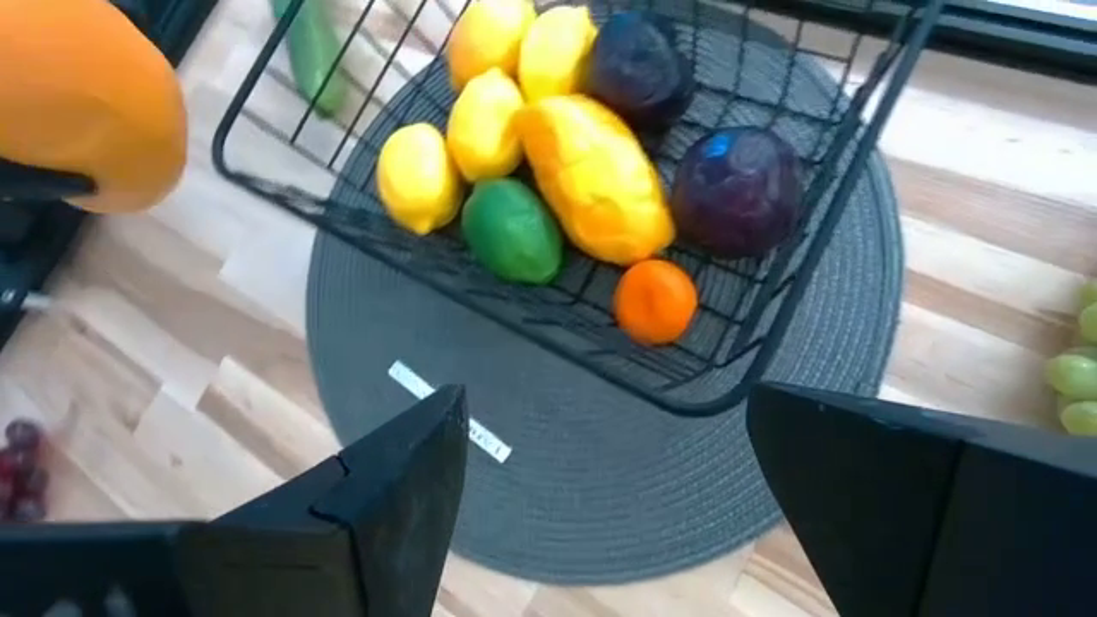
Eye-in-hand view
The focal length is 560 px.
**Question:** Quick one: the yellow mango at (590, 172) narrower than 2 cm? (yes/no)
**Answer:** no

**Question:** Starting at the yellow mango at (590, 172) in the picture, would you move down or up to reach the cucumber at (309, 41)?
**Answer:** up

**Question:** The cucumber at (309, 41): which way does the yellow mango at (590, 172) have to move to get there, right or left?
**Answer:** left

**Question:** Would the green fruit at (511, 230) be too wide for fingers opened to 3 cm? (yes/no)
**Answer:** yes

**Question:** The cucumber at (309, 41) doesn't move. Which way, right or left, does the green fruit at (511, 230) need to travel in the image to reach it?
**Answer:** left

